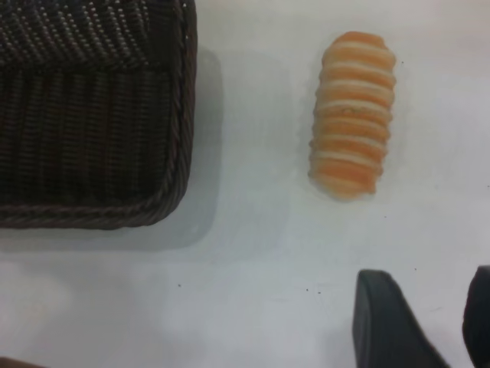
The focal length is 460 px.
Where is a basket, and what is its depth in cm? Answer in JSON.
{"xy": [97, 73], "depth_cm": 44.2}
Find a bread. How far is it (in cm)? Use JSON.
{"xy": [354, 93], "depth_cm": 37.6}
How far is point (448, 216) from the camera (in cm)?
38.1
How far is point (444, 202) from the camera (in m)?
0.385
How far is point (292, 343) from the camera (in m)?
0.364
